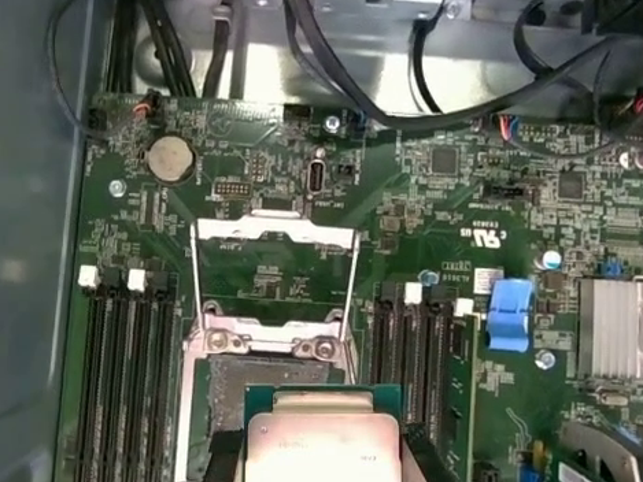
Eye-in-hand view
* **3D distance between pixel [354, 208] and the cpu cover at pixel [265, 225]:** 1.6 inches
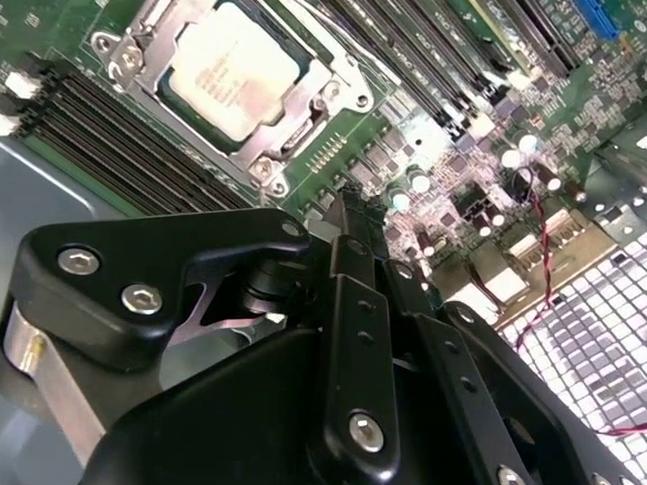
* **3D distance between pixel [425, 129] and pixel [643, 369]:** 4.9 inches
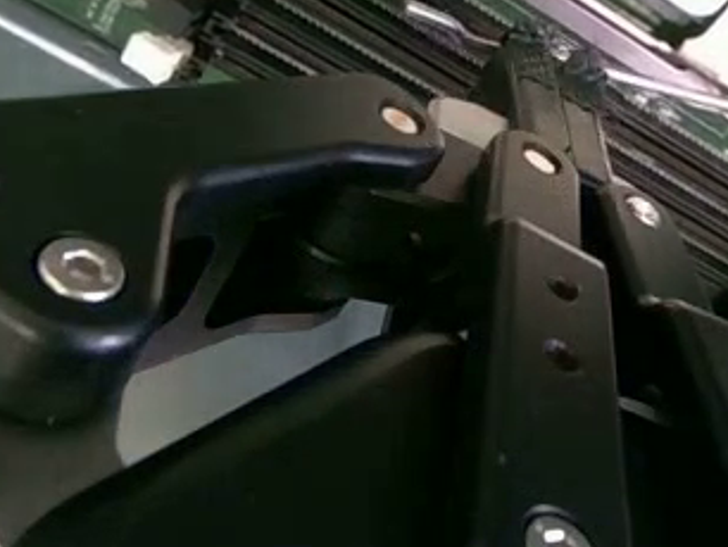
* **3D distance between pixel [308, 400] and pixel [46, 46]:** 5.0 inches
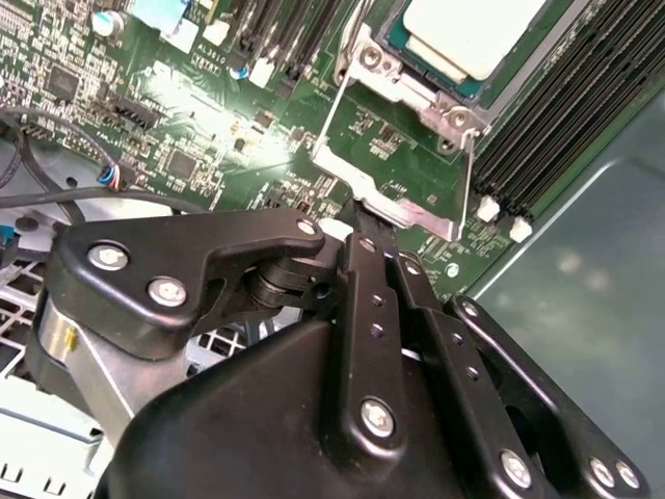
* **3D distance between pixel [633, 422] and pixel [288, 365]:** 4.8 inches
